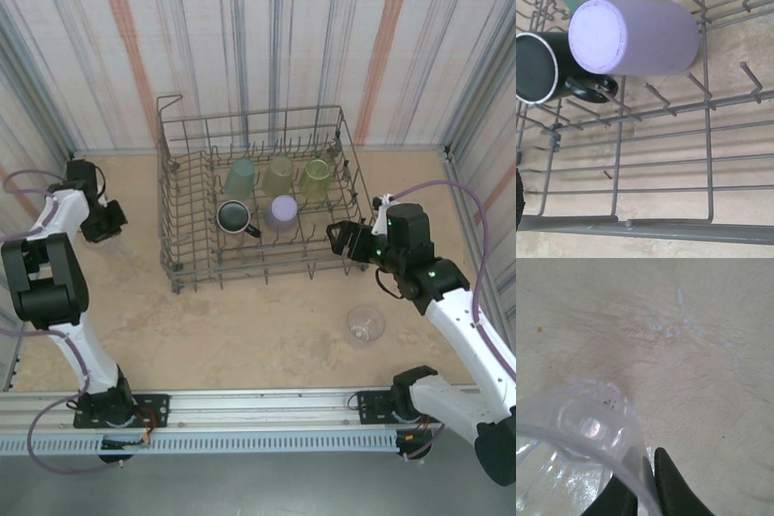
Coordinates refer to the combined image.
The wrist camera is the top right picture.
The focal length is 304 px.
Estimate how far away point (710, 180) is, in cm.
27.6
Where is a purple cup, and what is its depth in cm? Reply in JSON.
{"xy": [631, 36], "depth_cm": 24.1}
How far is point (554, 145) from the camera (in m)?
0.394
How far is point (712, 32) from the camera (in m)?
0.378
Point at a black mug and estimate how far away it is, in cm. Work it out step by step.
Pixel: (535, 67)
Edge pixels: (560, 32), (560, 98)
Apparent size = 98 - 32 = 66 px
Actual size ≈ 7.4 cm
Distance = focal length × actual size / apparent size = 304 × 7.4 / 66 = 34.1 cm
